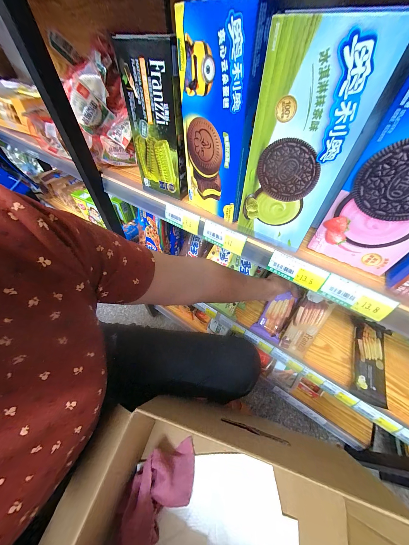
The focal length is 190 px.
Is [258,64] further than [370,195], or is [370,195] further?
[370,195]

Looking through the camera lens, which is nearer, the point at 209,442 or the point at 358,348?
the point at 209,442

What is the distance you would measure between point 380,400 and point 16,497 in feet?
1.92

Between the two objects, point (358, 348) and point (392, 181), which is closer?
point (392, 181)

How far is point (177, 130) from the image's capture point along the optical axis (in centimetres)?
29.0

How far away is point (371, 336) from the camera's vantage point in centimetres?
49.0

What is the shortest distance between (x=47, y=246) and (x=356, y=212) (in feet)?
1.05

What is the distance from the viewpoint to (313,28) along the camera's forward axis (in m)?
0.14

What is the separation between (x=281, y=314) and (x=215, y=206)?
1.115ft

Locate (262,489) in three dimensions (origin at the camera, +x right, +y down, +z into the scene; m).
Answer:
(0.105, 0.390, 0.350)

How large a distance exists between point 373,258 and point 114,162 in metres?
0.52

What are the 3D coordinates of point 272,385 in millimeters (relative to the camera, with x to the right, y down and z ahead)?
(238, 396, 683)

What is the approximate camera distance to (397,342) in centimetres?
51.0

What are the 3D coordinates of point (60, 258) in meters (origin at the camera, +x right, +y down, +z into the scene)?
(-0.124, -0.012, 0.168)

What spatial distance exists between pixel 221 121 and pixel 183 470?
1.776ft

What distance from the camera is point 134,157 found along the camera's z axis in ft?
1.53

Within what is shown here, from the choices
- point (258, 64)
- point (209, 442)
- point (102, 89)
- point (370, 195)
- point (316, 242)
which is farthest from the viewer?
point (102, 89)

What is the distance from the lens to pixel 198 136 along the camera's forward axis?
27.1 centimetres

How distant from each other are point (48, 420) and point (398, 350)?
2.351 ft

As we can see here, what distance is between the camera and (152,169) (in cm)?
34.9

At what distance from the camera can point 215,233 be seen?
339 millimetres

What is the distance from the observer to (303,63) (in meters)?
0.16

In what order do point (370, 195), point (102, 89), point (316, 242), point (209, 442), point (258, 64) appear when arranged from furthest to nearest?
1. point (102, 89)
2. point (209, 442)
3. point (316, 242)
4. point (370, 195)
5. point (258, 64)
